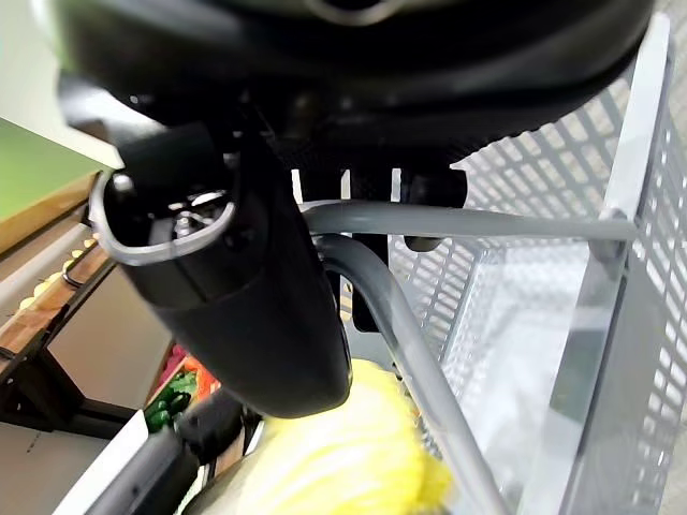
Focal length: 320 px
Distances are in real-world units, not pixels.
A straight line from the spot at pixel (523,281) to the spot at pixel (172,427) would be 36.6 cm long.
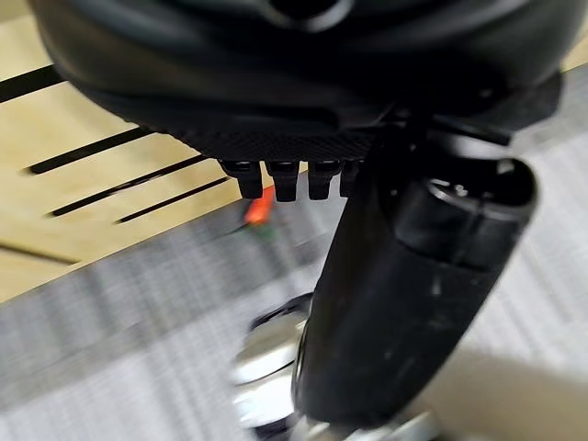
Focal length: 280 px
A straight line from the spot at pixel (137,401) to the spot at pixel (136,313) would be 16.7 cm long.
